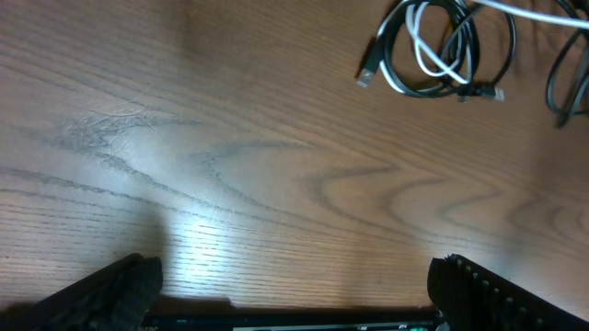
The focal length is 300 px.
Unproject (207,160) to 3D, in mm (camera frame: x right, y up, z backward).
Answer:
(-79, 5, -266)

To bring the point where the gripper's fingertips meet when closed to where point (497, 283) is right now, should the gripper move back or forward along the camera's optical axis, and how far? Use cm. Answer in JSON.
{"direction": "back", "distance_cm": 2.3}

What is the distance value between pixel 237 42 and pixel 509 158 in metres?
0.378

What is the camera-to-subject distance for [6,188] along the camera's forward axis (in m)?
0.224

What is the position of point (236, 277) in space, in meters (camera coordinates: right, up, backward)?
(-0.064, -0.119, -0.319)

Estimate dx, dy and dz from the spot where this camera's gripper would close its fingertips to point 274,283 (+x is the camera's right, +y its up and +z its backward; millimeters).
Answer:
(-24, -100, -244)

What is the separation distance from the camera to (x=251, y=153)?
277mm

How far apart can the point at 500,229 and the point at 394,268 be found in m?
0.186

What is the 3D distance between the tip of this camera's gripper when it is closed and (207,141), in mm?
190

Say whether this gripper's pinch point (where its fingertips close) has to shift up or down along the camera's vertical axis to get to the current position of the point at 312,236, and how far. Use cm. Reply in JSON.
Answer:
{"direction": "down", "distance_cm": 4.5}

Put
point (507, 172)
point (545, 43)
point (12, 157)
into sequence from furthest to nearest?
1. point (507, 172)
2. point (545, 43)
3. point (12, 157)

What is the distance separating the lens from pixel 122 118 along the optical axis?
0.764ft

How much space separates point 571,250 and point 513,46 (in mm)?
436

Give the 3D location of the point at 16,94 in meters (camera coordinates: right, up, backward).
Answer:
(-0.196, 0.050, -0.207)

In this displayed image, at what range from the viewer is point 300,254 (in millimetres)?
336

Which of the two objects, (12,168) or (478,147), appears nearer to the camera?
(12,168)

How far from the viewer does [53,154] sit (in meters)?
0.226

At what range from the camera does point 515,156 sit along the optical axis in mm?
400

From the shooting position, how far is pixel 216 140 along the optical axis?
263 millimetres

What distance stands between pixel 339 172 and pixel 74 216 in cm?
24.2

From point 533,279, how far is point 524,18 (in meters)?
0.450

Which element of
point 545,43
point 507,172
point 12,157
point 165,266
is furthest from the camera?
point 507,172

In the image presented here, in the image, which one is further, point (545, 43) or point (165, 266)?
point (545, 43)

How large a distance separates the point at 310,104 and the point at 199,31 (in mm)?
111

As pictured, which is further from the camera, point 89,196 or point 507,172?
point 507,172

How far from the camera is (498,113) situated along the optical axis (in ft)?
1.188

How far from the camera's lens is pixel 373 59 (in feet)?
0.922
